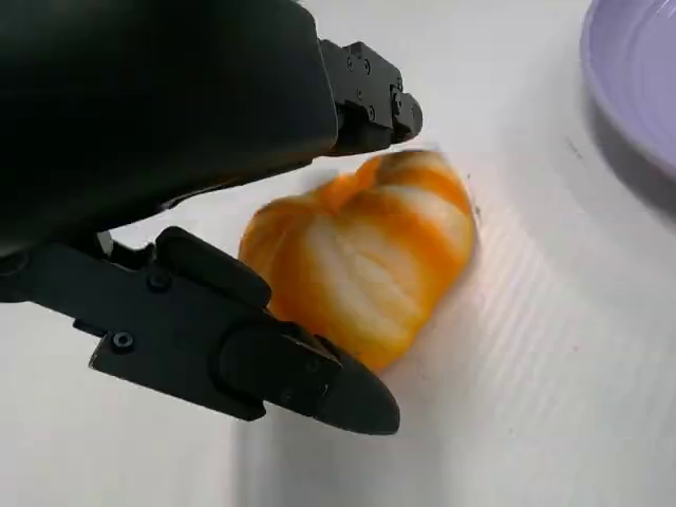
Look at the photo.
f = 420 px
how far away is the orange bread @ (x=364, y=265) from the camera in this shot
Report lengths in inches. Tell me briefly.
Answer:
The orange bread @ (x=364, y=265) appears at a camera distance of 5.3 inches.
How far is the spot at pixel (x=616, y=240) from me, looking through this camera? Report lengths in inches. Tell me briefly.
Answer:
From the lens, the spot at pixel (x=616, y=240) is about 5.6 inches away.
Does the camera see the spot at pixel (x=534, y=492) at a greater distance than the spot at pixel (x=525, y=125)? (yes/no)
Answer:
no
